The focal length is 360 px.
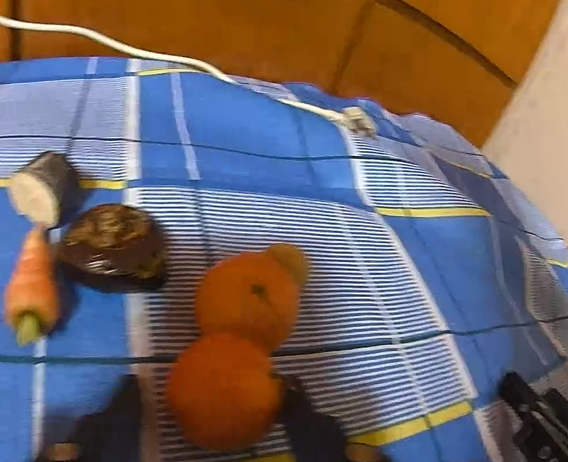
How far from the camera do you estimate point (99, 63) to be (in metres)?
0.28

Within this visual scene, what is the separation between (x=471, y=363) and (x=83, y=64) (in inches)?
15.54

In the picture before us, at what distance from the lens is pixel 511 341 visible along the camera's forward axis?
0.23 metres

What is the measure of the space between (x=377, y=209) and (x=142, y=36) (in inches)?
11.65

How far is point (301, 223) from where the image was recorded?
0.22m

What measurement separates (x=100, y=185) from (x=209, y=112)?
124 mm

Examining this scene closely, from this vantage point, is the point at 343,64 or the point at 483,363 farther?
the point at 343,64

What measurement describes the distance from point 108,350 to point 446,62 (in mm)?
568

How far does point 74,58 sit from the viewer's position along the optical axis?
27.8 cm

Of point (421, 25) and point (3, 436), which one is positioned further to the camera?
point (421, 25)

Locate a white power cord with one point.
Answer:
(73,30)

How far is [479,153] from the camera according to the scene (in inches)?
20.54

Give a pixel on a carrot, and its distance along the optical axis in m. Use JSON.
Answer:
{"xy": [32, 284], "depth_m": 0.104}

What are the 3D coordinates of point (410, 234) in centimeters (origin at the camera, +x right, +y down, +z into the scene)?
(9.8, 0.0, 26.3)

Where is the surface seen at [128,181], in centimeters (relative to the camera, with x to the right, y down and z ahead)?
(-8.7, -3.1, 18.9)

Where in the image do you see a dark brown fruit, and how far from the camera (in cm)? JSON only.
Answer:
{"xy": [114, 247], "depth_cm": 12.7}

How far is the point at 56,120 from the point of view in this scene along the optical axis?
0.683 feet

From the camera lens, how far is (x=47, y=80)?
0.25 meters

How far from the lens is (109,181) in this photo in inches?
7.21

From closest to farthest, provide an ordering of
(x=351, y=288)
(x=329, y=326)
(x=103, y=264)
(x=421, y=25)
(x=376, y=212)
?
(x=103, y=264) → (x=329, y=326) → (x=351, y=288) → (x=376, y=212) → (x=421, y=25)

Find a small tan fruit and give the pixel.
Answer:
[292,261]
